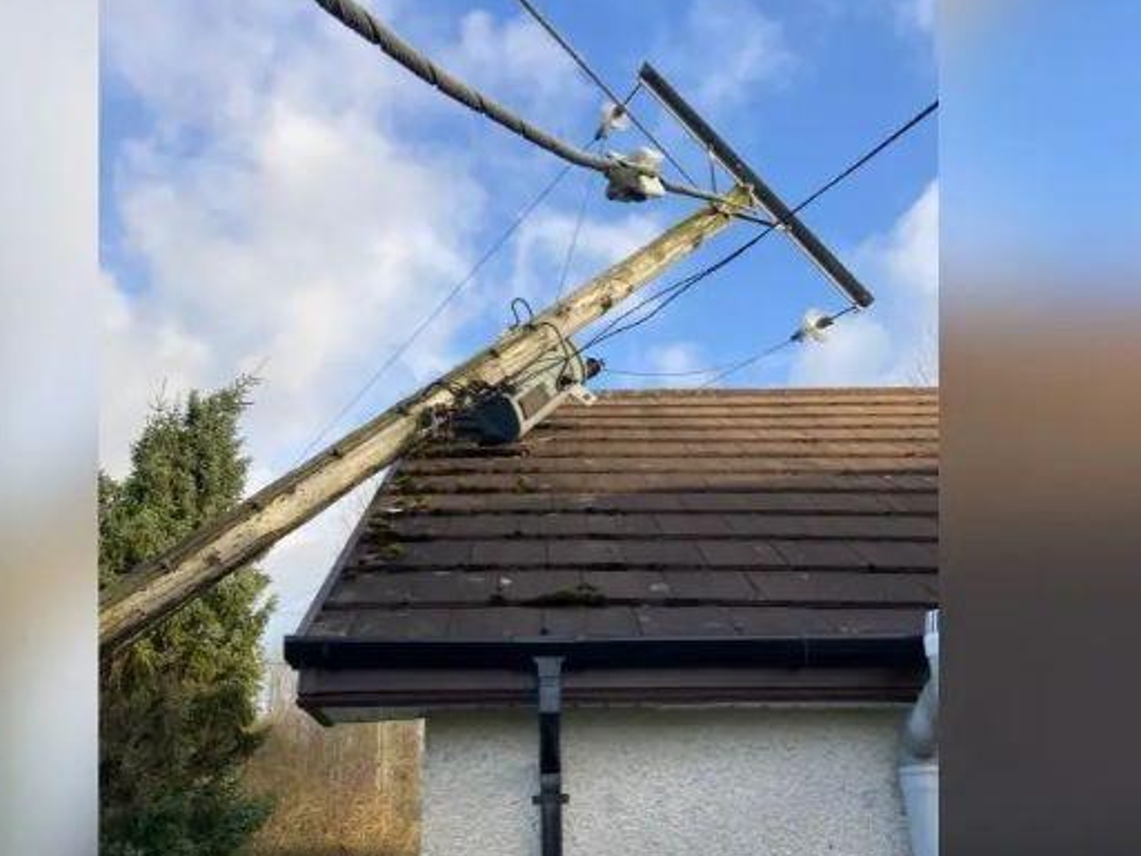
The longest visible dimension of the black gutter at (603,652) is 2.1m.
